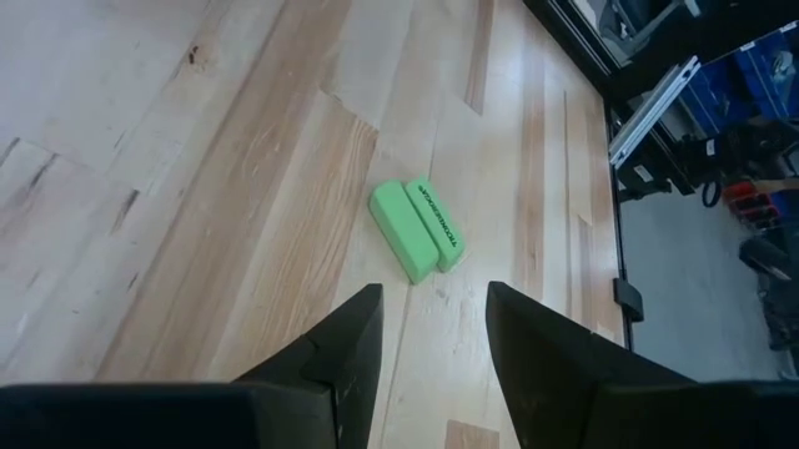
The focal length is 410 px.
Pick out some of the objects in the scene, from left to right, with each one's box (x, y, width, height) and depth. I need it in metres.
1. green rectangular block: [368, 181, 71, 103], 0.225 m
2. green rectangular block: [404, 178, 60, 94], 0.246 m
3. silver metal bar: [609, 56, 93, 112], 0.484 m

